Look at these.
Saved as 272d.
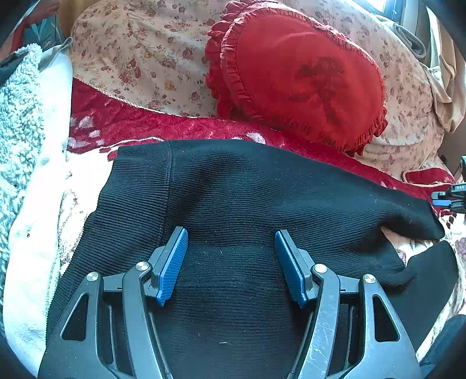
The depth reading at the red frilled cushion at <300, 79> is 23.7 cm.
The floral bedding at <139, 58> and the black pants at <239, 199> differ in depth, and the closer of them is the black pants.
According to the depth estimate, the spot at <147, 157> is 14.0 cm from the camera.
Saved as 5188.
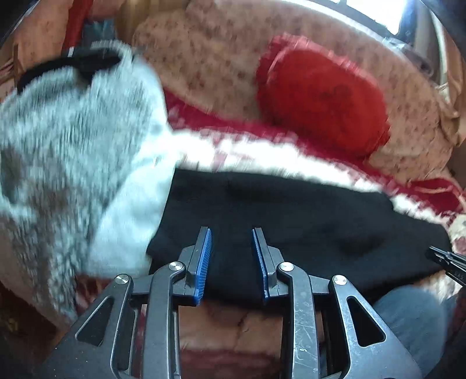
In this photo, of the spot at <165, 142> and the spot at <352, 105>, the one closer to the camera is the spot at <165, 142>.
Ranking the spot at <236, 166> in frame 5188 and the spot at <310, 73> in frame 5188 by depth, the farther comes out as the spot at <310, 73> in frame 5188.
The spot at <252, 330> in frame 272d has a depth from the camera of 6.6 cm.
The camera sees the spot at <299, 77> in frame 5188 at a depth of 34.4 cm.
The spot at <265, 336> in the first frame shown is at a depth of 6.4 cm.
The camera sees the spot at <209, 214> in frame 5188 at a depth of 15.9 cm.
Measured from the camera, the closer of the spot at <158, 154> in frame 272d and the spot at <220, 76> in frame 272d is the spot at <158, 154> in frame 272d.
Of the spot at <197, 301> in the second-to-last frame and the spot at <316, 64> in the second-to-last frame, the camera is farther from the spot at <316, 64> in the second-to-last frame.
